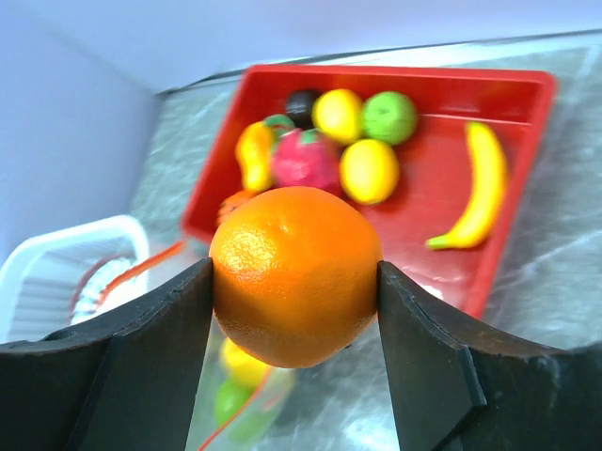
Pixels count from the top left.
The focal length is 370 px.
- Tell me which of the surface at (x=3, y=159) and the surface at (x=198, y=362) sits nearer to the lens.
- The surface at (x=198, y=362).
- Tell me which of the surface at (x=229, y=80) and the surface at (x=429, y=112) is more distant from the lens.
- The surface at (x=229, y=80).
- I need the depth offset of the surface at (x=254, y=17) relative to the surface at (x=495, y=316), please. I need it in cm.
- Around 17.9 cm.
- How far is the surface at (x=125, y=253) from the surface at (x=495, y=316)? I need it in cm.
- Around 56.4 cm.
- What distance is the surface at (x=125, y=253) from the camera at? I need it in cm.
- Around 62.6 cm.
